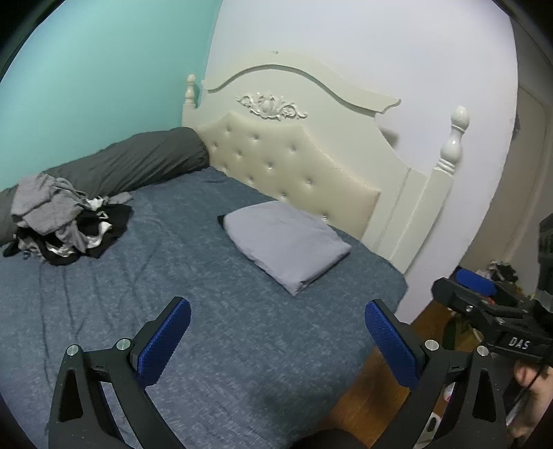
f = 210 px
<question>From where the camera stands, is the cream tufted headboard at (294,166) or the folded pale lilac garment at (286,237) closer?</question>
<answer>folded pale lilac garment</answer>
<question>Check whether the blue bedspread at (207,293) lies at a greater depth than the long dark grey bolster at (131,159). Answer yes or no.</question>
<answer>No.</answer>
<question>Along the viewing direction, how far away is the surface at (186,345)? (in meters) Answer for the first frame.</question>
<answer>0.370</answer>
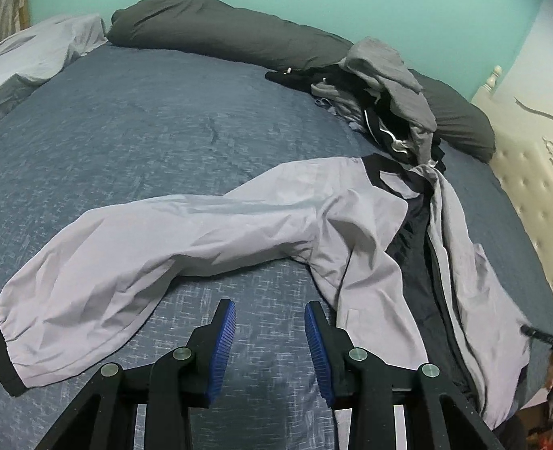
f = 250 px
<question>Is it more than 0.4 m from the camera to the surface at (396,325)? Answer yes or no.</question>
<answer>No.</answer>
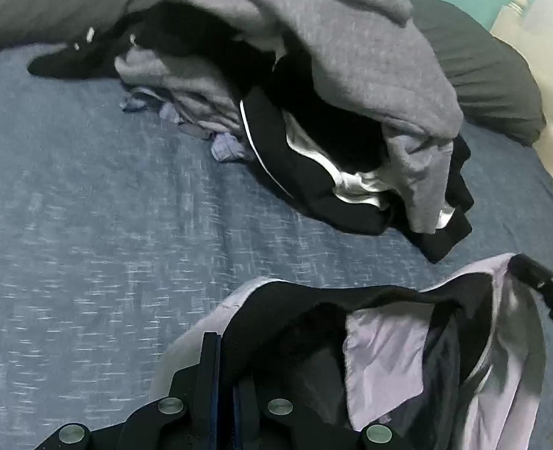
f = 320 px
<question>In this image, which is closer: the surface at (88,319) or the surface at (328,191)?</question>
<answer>surface at (88,319)</answer>
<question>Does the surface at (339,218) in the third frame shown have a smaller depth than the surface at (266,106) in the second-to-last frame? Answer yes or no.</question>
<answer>Yes.</answer>
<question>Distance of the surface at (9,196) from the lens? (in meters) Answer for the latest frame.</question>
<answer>0.205</answer>
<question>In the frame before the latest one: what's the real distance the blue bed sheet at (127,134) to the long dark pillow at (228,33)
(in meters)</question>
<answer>0.594</answer>
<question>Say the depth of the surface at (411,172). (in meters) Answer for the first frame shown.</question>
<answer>0.518</answer>
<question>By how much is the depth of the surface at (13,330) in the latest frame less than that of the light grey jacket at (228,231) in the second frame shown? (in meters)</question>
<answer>0.106</answer>
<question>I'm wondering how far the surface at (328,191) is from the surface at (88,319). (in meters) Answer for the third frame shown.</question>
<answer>0.241</answer>
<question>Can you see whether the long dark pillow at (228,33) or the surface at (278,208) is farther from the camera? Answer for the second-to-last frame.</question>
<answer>long dark pillow at (228,33)</answer>
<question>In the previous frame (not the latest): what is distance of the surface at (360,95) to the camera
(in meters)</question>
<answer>0.613</answer>
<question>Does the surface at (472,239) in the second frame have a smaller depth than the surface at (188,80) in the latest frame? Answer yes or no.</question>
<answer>No.</answer>
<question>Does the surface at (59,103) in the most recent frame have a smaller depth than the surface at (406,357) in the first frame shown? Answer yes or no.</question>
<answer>No.</answer>
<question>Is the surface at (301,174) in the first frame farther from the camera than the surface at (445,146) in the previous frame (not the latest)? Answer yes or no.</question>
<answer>No.</answer>
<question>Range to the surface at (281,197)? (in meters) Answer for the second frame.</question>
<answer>0.360</answer>
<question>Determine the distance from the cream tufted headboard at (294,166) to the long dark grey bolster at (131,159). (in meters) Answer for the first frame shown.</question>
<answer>0.729</answer>
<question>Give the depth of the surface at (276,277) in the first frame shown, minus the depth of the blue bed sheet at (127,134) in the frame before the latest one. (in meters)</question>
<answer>0.174</answer>
